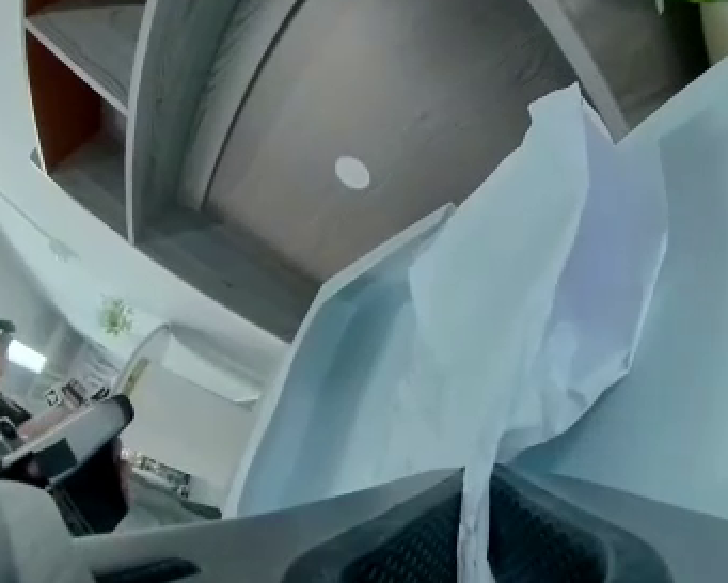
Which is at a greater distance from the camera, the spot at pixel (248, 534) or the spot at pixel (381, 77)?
the spot at pixel (381, 77)
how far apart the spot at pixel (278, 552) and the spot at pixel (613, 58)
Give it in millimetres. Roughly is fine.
368mm
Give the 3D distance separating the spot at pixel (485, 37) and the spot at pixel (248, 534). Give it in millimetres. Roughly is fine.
349mm
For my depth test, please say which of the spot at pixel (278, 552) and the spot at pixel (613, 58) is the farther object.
the spot at pixel (613, 58)
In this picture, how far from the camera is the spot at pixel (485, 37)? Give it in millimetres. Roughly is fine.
235mm
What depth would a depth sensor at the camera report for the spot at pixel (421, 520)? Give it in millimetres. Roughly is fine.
73mm
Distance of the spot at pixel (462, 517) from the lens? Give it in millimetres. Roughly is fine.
87mm
